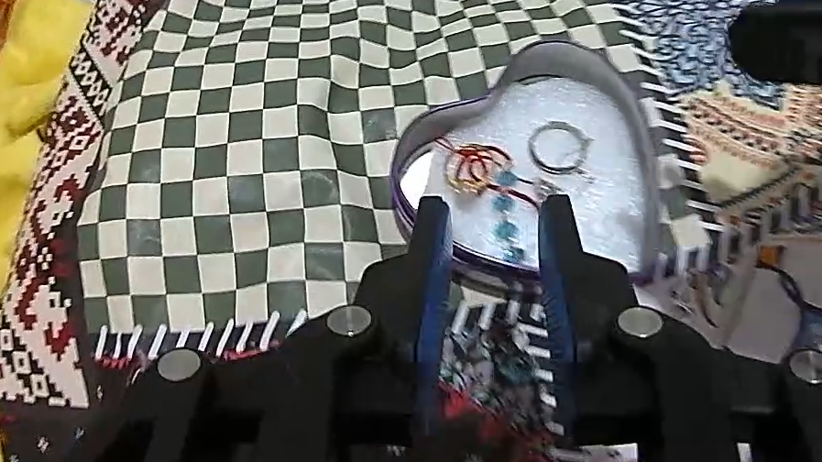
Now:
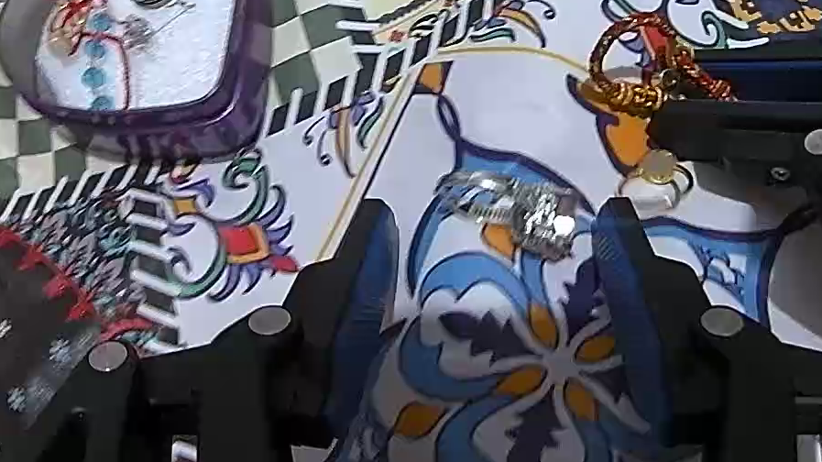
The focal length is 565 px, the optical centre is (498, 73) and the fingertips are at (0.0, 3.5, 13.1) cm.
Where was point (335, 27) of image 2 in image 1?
[686, 205]
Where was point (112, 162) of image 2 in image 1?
[490, 296]
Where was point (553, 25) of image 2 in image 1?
out of view
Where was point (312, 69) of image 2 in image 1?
[672, 237]
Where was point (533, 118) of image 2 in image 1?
out of view
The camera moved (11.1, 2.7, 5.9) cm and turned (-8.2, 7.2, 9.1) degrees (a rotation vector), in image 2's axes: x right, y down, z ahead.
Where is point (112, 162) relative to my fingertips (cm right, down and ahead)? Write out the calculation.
In image 1: (490, 296)
Lens distortion: too large to triangulate
Depth ≈ 15.4 cm
Right of the camera ≈ -12.9 cm
Down from the camera ≈ 3.0 cm
Offset = (right, down, depth) − fingertips = (-12.9, 3.0, 15.4) − (0.0, 3.5, 13.1) = (-12.9, -0.5, 2.3) cm
Between the fingers? no
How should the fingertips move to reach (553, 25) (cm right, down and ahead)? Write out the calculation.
In image 1: out of view, so can't triangulate
Depth ≈ 15.2 cm
Right of the camera = (x − centre x) × depth ÷ focal length = (553 − 498) × 15.2 ÷ 565 = 1.5 cm
Down from the camera = (y − centre y) × depth ÷ focal length = (25 − 73) × 15.2 ÷ 565 = -1.3 cm
Offset = (right, down, depth) − fingertips = (1.5, -1.3, 15.2) − (0.0, 3.5, 13.1) = (1.5, -4.8, 2.1) cm
Between the fingers? no
